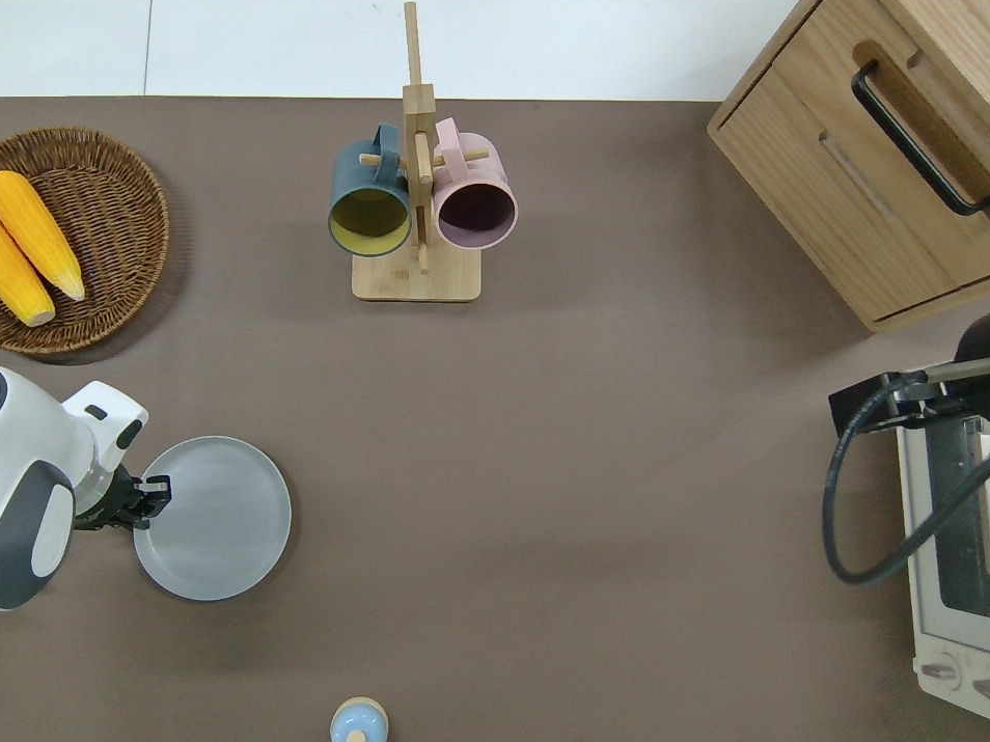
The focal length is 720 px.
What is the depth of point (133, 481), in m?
0.734
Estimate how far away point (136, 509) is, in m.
0.778
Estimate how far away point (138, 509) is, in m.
0.783
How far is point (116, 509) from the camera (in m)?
0.707
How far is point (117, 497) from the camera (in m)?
0.700
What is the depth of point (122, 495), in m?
0.708
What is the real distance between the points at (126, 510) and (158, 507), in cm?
4.1
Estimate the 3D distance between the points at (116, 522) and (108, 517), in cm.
8.7
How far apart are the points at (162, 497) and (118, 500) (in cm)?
5.8
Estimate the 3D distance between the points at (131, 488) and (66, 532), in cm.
15.8
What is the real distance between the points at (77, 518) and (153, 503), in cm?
9.9
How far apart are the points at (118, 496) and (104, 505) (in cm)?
1.8
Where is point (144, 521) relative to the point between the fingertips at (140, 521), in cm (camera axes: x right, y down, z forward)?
1.5, -0.5, -2.4
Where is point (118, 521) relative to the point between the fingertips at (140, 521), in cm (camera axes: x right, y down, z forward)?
-0.3, -1.1, -5.0
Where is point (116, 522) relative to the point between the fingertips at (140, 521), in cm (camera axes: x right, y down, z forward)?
-0.3, -1.0, -5.4
